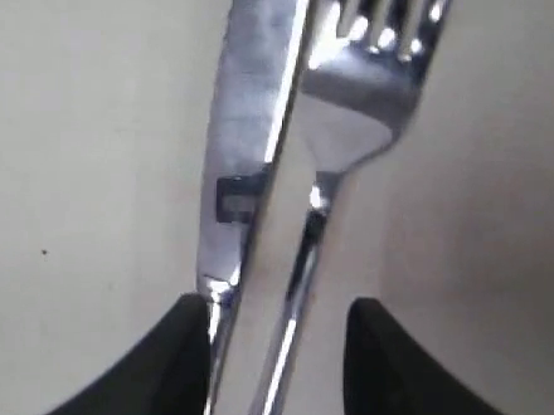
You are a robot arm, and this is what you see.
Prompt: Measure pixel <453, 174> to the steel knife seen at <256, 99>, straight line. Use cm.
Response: Approximately 4.6 cm.

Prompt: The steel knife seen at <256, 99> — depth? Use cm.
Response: Approximately 14.0 cm.

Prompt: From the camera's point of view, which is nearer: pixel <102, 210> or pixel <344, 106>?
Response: Pixel <344, 106>.

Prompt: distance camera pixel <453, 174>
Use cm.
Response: Approximately 13.5 cm.

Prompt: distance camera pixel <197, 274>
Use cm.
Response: Approximately 15.5 cm.

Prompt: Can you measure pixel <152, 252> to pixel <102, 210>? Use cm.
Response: Approximately 1.7 cm.

